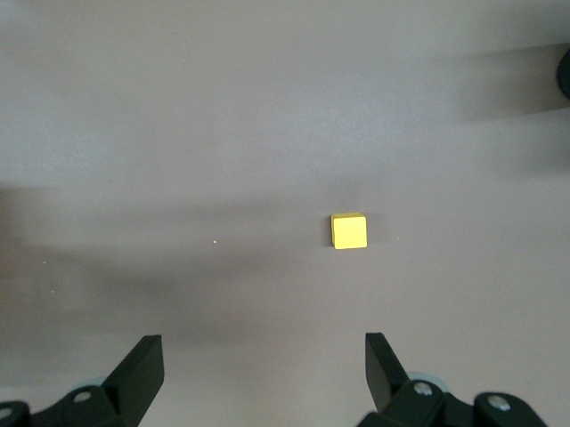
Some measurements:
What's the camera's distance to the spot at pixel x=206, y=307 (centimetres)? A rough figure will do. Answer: 61
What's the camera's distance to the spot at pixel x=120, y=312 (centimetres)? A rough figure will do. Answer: 62
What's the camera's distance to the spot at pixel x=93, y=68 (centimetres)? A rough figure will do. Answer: 55
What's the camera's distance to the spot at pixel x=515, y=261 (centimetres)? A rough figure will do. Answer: 57
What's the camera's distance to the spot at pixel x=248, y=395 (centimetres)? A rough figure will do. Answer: 63
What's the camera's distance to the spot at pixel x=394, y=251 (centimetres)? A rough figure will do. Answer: 58
